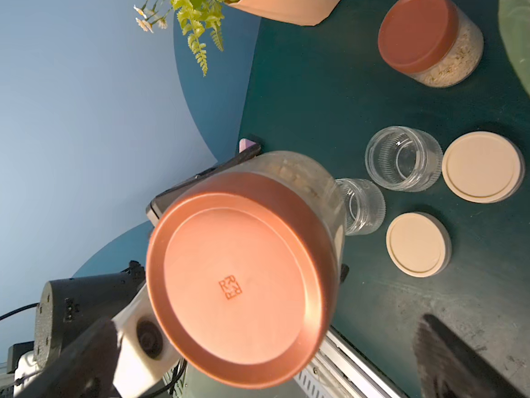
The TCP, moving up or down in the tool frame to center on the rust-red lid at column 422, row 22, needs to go 6.6 cm up.
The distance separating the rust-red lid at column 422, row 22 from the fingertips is 35.2 cm.
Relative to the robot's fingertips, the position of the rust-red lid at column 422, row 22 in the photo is higher.
